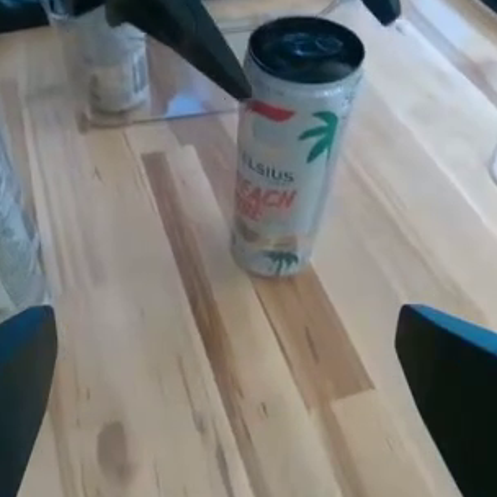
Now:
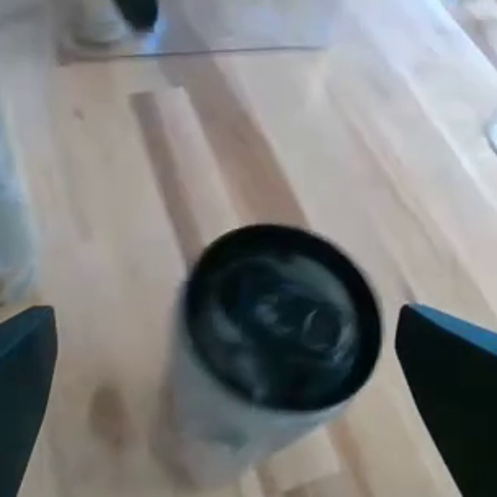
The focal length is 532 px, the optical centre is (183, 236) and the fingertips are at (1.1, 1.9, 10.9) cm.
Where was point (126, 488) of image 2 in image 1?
out of view
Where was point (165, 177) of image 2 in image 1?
[175, 227]
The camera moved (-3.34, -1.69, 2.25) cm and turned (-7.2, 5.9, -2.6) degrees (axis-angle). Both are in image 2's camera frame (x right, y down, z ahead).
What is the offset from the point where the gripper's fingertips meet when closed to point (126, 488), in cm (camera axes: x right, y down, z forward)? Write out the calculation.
Match in image 1: out of view, so can't triangulate
Depth ≈ 25.6 cm
Right of the camera = (x - centre x) × depth / focal length = (126 - 183) × 25.6 / 532 = -2.7 cm
Down from the camera = (y - centre y) × depth / focal length = (488 - 236) × 25.6 / 532 = 12.1 cm
Offset = (right, down, depth) - fingertips = (-2.7, 12.1, 25.6) - (1.1, 1.9, 10.9) = (-3.8, 10.2, 14.7) cm
Between the fingers? no
